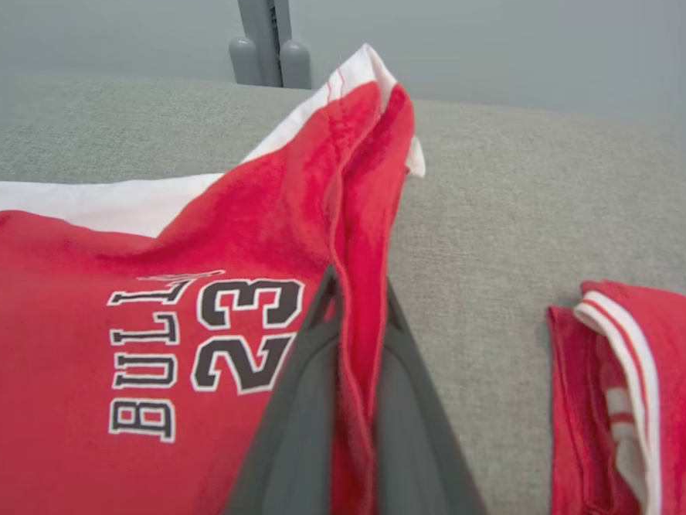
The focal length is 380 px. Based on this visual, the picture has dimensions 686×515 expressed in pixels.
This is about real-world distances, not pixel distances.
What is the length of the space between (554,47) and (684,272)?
0.385 m

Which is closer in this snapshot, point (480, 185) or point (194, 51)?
point (480, 185)

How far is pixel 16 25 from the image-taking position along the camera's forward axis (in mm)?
524

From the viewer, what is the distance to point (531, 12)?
42.0 cm

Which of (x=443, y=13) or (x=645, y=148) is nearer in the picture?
(x=645, y=148)

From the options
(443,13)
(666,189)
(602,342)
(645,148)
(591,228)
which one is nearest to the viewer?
(602,342)

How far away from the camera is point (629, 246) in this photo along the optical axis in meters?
0.192

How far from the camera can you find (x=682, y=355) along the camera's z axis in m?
0.129

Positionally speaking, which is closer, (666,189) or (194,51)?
(666,189)

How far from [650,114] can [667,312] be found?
0.517m

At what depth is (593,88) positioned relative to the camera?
48.1 centimetres

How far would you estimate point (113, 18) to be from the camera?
49.9 centimetres

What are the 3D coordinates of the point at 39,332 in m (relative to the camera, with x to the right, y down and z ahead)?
(-0.103, 0.026, 0.131)

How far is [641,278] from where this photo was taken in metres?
0.181

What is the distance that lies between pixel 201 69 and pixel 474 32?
379 mm

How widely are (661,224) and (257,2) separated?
49.1 cm

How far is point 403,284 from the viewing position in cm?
17.4

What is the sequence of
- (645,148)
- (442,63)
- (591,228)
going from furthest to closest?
(442,63)
(645,148)
(591,228)

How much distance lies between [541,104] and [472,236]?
0.438 m

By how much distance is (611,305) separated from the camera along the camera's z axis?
13.5 centimetres

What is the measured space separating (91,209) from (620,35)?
0.563 m

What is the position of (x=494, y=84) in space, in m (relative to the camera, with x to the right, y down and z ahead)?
(0.206, -0.236, 0.503)

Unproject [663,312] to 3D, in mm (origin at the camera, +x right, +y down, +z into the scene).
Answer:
(122, 21, 137)
